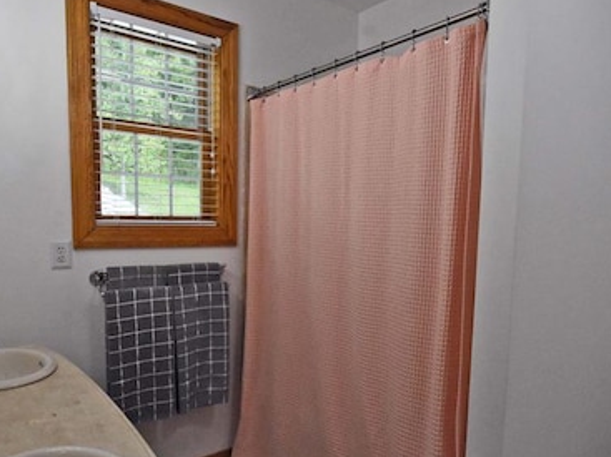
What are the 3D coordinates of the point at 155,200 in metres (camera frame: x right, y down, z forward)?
(-0.68, -0.12, 2.20)

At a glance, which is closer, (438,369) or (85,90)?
(438,369)

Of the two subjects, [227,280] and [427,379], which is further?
[227,280]

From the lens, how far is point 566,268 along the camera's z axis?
1406 millimetres

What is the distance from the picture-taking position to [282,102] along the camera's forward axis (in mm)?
2151

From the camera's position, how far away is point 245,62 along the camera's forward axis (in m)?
2.41

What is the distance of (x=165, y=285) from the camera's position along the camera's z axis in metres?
2.15

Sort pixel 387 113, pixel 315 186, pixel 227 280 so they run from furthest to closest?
pixel 227 280 → pixel 315 186 → pixel 387 113

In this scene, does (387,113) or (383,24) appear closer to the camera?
(387,113)

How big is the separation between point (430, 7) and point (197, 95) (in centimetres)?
128

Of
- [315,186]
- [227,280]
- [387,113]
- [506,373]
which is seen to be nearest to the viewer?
[506,373]

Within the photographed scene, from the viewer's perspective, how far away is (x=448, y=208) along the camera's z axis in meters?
1.38

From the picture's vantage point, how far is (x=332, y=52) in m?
2.76

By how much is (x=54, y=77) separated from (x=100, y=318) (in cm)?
98

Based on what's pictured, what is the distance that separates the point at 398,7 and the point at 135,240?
1869 mm

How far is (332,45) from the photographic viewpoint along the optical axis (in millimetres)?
2756

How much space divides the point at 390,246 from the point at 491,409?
1.99 ft

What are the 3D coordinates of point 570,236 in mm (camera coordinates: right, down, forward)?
(834, 28, 1406)

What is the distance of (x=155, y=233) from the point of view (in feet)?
7.09

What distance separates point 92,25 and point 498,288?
6.16 feet

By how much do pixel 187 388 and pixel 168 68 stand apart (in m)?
1.46

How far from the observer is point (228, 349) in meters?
2.29

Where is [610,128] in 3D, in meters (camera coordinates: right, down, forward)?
(1.03, -0.33, 1.52)
